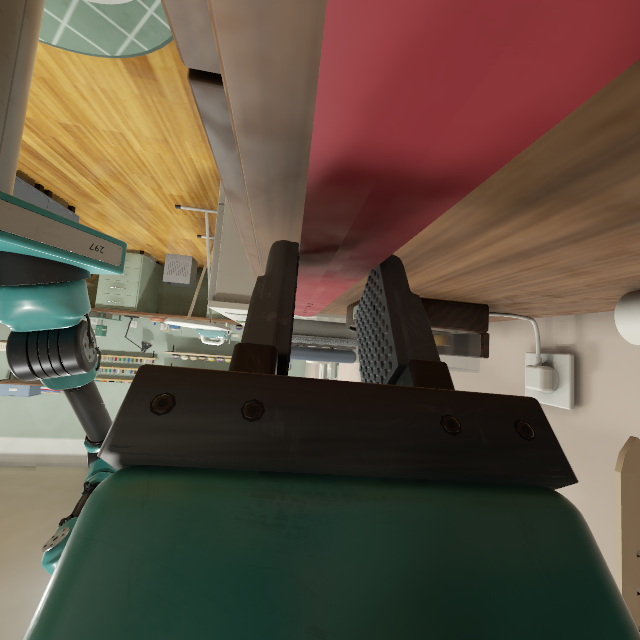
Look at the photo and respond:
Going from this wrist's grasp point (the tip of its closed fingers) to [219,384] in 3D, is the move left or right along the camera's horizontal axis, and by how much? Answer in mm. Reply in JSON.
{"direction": "left", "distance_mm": 26}

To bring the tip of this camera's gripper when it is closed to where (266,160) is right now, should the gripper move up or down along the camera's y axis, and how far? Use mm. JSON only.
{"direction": "up", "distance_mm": 50}

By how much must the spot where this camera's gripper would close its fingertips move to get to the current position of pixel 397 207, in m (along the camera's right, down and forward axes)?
(0.012, -0.008, -0.066)

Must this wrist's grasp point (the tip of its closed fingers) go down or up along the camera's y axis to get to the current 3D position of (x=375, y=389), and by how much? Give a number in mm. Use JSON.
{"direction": "down", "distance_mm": 32}

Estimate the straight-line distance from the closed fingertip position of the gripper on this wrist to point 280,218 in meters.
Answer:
0.073

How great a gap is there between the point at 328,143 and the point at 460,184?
25 millimetres

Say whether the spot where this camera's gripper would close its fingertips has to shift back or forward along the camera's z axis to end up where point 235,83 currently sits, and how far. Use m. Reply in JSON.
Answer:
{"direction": "back", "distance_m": 0.043}

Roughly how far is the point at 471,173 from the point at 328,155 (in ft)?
0.078

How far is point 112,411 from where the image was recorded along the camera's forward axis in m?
3.858

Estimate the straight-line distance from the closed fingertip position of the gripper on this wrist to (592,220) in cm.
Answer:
14.2

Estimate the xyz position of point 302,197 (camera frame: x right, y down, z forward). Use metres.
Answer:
(-0.009, -0.062, 0.152)

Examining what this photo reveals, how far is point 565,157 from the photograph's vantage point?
10.8 centimetres

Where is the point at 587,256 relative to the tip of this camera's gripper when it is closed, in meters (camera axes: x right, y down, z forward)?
(0.178, -0.027, 0.074)

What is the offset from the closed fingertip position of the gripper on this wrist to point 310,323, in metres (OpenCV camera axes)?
(-0.033, 0.027, 0.755)

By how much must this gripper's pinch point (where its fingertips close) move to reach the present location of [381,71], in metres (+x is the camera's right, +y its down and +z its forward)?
(0.002, -0.011, -0.098)

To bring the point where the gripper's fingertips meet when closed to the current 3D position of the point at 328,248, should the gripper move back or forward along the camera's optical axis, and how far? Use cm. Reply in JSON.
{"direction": "back", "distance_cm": 3.2}

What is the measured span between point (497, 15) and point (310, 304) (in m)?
0.246

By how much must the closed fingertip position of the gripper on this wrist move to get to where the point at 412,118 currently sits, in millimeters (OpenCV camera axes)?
(7, -10, -92)

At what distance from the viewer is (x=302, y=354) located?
83.5 cm

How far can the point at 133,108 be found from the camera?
4.226 feet
